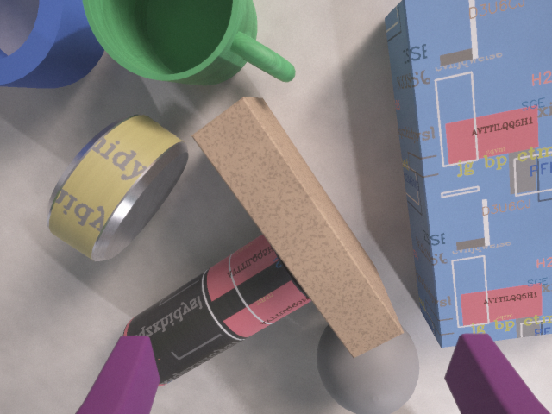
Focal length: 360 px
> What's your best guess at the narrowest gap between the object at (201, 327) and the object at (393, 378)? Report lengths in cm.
2.4
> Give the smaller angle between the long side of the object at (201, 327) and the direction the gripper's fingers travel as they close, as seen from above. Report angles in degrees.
35
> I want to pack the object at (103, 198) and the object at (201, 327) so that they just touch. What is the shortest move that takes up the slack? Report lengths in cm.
4.5
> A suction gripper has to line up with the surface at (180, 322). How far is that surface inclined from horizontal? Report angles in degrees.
31
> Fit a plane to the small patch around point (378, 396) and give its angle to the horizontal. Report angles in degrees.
6
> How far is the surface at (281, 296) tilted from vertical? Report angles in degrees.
80
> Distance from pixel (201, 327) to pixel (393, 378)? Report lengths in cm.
11.9
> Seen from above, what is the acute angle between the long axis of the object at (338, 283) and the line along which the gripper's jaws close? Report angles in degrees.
55
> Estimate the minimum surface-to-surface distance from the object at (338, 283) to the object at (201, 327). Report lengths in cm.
0.5
